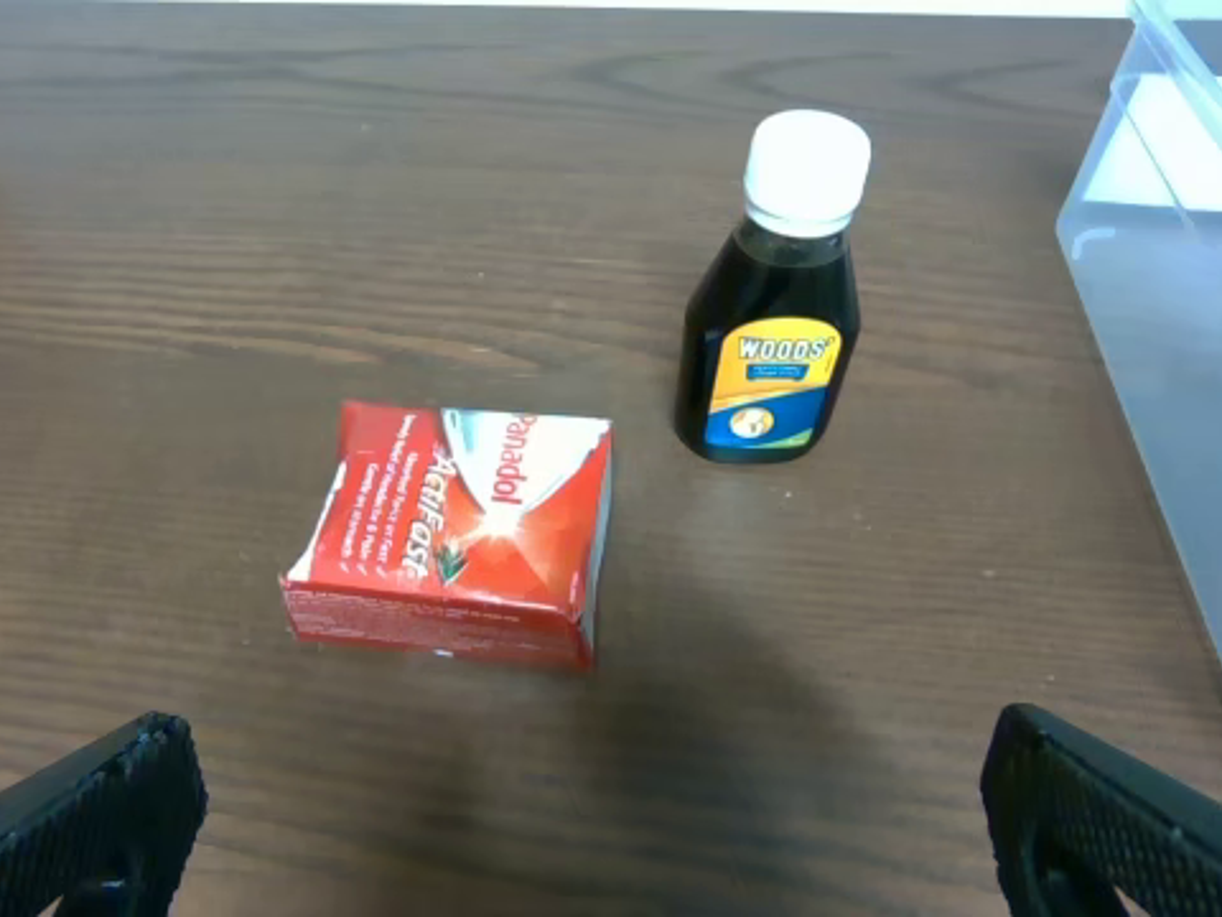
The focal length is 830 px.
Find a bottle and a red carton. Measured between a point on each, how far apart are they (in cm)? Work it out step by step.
Bottle: at (772, 319), depth ≈ 23.5 cm
Red carton: at (449, 564), depth ≈ 21.9 cm
Gap in the image plane ≈ 11.2 cm
Depth gap = 23.5 − 21.9 = 1.6 cm
Straight-line distance = √(gap in the image plane² + depth gap²) = √(11.2² + 1.6²) = 11.3 cm
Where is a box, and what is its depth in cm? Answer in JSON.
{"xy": [1218, 225], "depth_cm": 24.8}
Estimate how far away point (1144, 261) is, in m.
0.290
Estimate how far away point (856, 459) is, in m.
0.284
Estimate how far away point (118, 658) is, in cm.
23.8
